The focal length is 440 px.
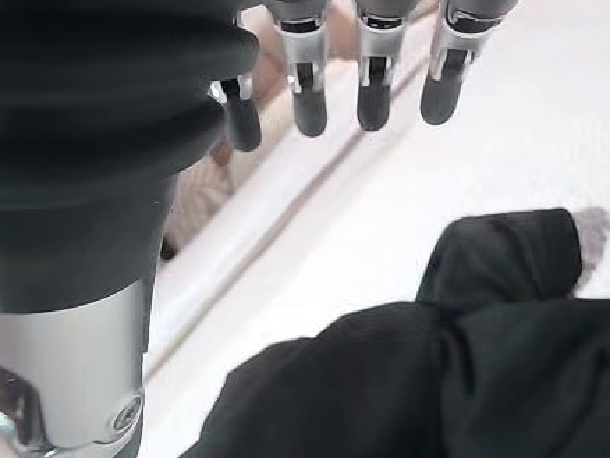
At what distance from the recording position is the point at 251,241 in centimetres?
78.7

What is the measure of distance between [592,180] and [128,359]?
0.989 ft

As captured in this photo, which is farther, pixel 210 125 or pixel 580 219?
pixel 580 219

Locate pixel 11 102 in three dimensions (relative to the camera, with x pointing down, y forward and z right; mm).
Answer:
(-15, 52, -33)

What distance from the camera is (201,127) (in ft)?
0.24

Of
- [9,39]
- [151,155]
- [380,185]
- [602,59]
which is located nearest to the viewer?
[9,39]

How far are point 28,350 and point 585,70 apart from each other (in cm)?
44.2

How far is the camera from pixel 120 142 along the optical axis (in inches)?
2.53

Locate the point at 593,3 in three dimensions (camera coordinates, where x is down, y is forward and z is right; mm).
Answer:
(-236, 438, 302)

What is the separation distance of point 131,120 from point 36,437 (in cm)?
8.3

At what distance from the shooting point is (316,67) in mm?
159

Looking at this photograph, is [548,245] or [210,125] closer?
[210,125]

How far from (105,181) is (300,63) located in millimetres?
107

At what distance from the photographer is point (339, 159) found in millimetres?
743

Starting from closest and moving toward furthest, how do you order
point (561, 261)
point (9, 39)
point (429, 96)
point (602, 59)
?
1. point (9, 39)
2. point (429, 96)
3. point (561, 261)
4. point (602, 59)

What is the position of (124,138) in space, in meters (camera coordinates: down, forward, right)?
(-0.013, 0.064, -0.026)

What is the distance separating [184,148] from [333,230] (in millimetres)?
494

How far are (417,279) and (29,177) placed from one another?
33.5 centimetres

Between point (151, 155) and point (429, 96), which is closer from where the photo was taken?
point (151, 155)

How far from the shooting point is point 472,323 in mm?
234

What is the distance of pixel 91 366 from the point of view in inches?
3.71

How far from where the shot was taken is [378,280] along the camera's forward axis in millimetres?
410

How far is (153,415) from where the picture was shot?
2.144ft
